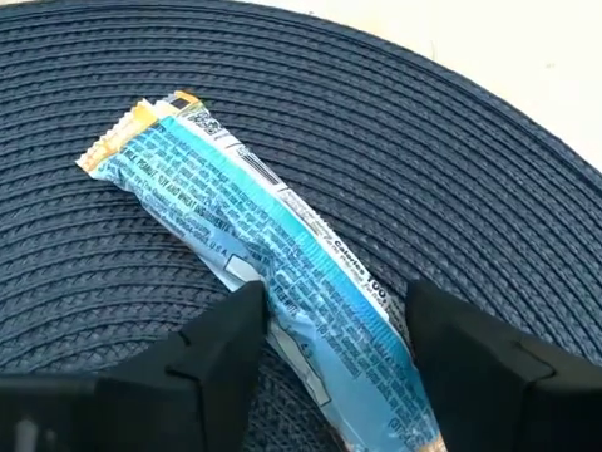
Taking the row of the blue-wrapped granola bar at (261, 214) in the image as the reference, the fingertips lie below it.
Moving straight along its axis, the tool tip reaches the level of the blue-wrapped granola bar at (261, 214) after 10 mm.
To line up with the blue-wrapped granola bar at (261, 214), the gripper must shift left.
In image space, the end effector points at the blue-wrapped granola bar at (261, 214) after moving up.
